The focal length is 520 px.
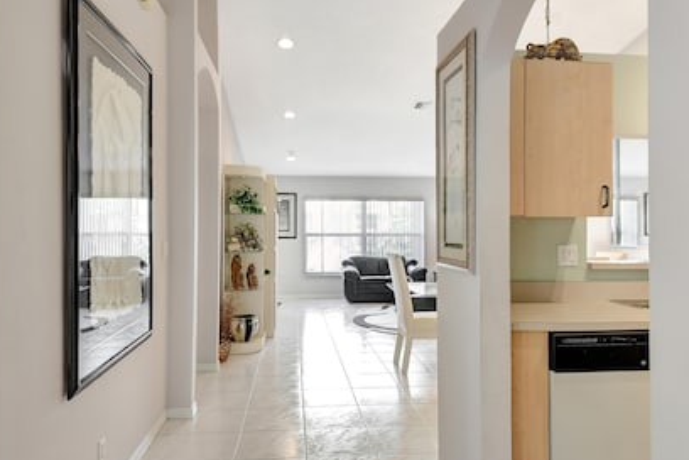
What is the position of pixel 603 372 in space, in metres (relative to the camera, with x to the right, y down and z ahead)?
(1.05, 0.58, 2.08)

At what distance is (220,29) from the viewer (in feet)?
17.3

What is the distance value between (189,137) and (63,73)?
1474 millimetres

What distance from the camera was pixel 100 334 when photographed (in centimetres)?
210

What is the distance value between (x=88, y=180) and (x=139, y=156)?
65cm

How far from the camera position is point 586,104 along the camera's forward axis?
2324 millimetres

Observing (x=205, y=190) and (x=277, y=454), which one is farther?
(x=205, y=190)

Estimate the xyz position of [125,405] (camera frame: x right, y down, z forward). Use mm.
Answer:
(-1082, 866, 2509)

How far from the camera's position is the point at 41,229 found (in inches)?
65.8

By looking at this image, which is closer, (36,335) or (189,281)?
(36,335)

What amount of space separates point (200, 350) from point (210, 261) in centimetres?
81

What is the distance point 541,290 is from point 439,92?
3.65 feet

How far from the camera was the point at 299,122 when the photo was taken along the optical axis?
7.62 metres

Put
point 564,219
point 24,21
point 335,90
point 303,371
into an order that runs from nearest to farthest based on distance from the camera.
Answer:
point 24,21 < point 564,219 < point 303,371 < point 335,90

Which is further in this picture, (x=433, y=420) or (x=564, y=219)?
(x=433, y=420)

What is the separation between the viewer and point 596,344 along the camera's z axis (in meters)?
2.08

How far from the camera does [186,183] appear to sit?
3.31 metres

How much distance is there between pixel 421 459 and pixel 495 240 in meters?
1.44

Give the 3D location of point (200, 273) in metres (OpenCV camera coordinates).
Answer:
(-1.31, 0.40, 4.67)

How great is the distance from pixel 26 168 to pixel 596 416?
89.4 inches

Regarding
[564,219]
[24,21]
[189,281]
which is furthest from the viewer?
[189,281]

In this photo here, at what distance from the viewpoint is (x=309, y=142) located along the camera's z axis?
8483 mm

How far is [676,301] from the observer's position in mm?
1005
